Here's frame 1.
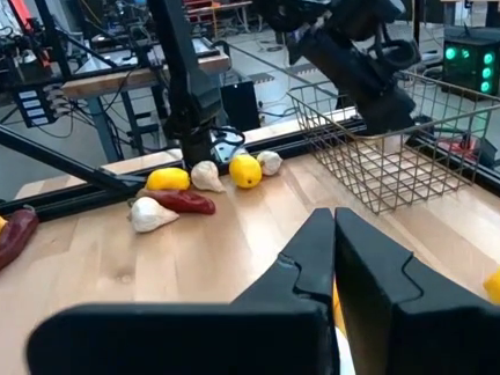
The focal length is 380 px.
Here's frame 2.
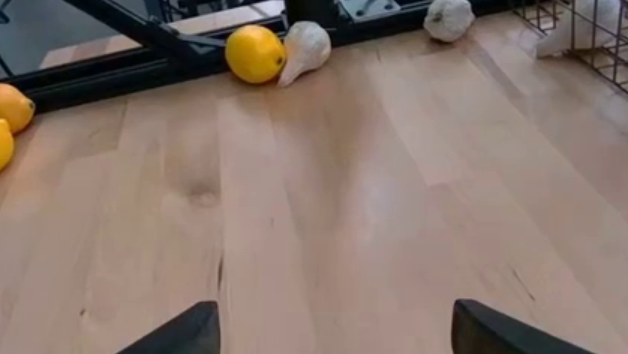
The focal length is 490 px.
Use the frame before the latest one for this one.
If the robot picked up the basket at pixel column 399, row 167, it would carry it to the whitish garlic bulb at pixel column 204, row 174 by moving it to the left in the frame.
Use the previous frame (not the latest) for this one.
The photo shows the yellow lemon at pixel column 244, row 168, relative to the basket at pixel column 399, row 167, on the left.
